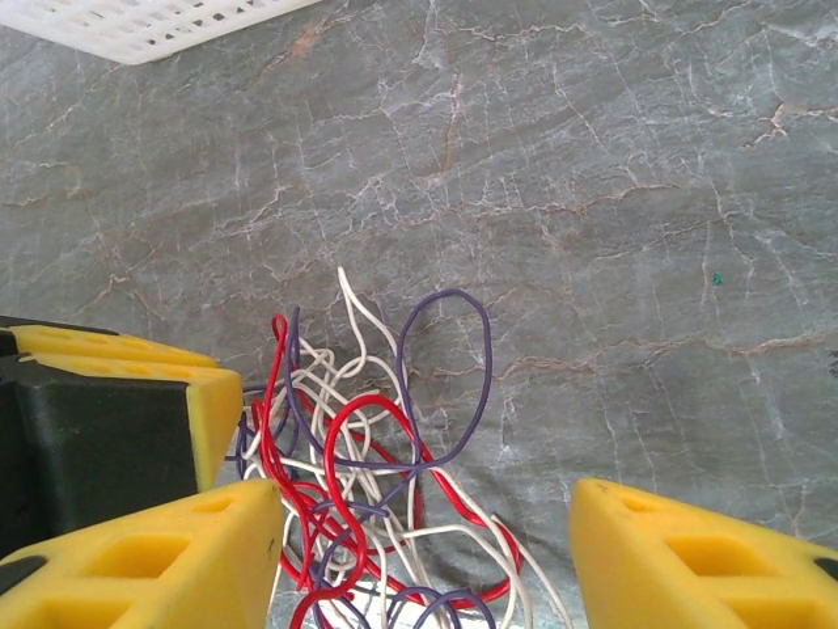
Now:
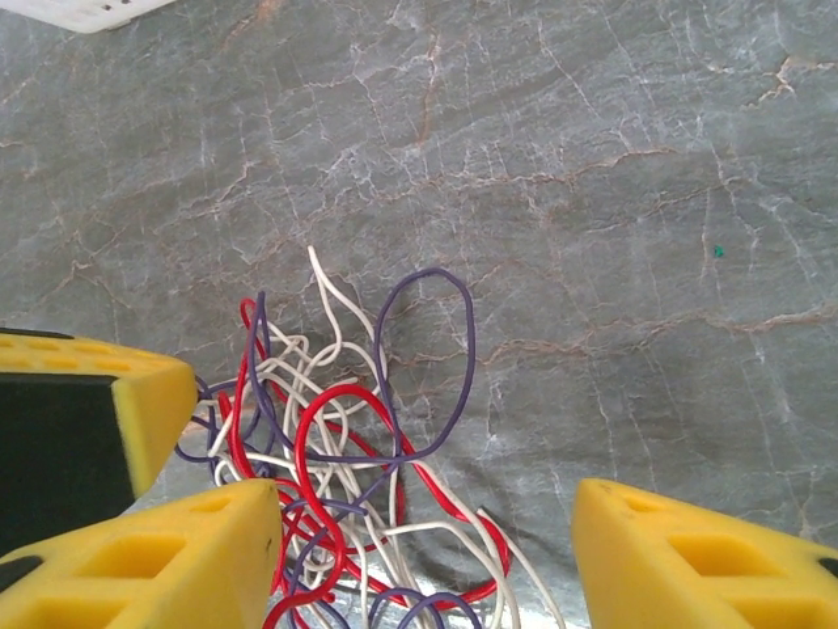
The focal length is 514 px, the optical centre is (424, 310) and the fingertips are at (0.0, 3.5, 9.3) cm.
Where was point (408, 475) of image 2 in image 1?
[425, 482]
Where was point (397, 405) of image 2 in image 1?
[416, 416]
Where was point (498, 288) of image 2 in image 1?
[512, 309]
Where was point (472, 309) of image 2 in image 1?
[488, 327]
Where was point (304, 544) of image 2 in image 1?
[328, 544]
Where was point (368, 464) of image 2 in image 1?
[388, 470]
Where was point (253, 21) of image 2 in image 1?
[287, 57]
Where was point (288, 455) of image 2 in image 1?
[315, 460]
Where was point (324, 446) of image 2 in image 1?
[348, 452]
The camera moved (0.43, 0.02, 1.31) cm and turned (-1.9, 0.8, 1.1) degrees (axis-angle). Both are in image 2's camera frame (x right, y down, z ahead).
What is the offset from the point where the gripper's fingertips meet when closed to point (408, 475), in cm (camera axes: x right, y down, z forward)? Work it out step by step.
Match in image 1: (425, 482)
Lens distortion: small
Without the rotation = (425, 482) rotated by (1.9, -0.8, -1.1) degrees = (421, 463)
Shift in x = 421 - 408 = 13 px
Pixels from centre = 421 - 424 = -3 px
Depth = (focal length * move right - pixels from centre * move ahead) / shift = (514 * 0.43 - (-3) * 1.31) / 13 = (221.02 - (-3.93)) / 13 = 224.95 / 13 = 17.3 cm
Right of the camera = (x - centre x) * depth / focal length = (408 - 424) * 17.3 / 514 = -0.5 cm
Down from the camera = (y - centre y) * depth / focal length = (475 - 310) * 17.3 / 514 = 5.6 cm
From the fingertips = (right, down, depth) - fingertips = (-0.5, 5.6, 17.3) - (0.0, 3.5, 9.3) = (-0.5, 2.1, 8.0) cm
Between the fingers? no
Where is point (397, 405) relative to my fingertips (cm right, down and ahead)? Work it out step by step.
Match in image 1: (416, 416)
Lens distortion: small
Without the rotation = (416, 416) rotated by (1.9, -0.8, -1.1) degrees = (411, 399)
Shift in x = 411 - 397 = 14 px
Pixels from centre = 411 - 424 = -13 px
Depth = (focal length * move right - pixels from centre * move ahead) / shift = (514 * 0.43 - (-13) * 1.31) / 14 = (221.02 - (-17.03)) / 14 = 238.05 / 14 = 17.0 cm
Right of the camera = (x - centre x) * depth / focal length = (397 - 424) * 17.0 / 514 = -0.9 cm
Down from the camera = (y - centre y) * depth / focal length = (405 - 310) * 17.0 / 514 = 3.1 cm
From the fingertips = (right, down, depth) - fingertips = (-0.9, 3.1, 17.0) - (0.0, 3.5, 9.3) = (-0.9, -0.4, 7.7) cm
Between the fingers? no
